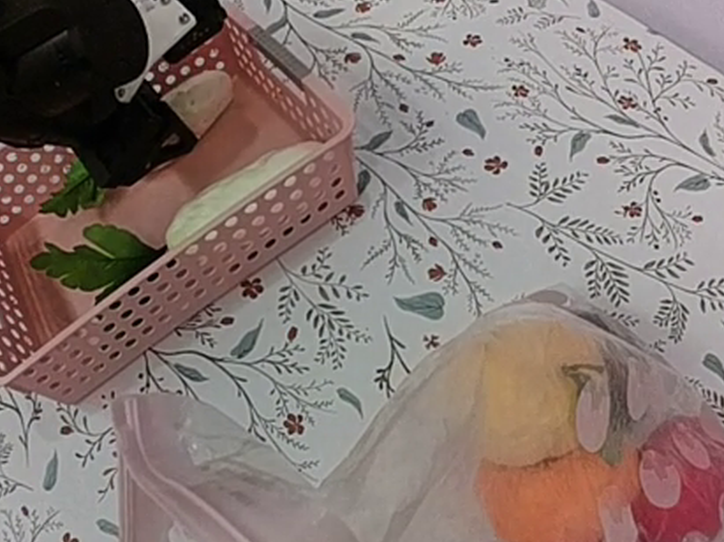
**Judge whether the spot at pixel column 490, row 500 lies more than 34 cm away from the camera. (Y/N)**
N

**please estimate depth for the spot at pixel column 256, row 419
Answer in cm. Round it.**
37

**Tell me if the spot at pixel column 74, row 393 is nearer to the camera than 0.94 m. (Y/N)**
Y

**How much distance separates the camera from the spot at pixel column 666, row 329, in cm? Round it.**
36

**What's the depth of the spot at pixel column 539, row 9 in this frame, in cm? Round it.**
51

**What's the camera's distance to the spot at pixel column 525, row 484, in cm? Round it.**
26

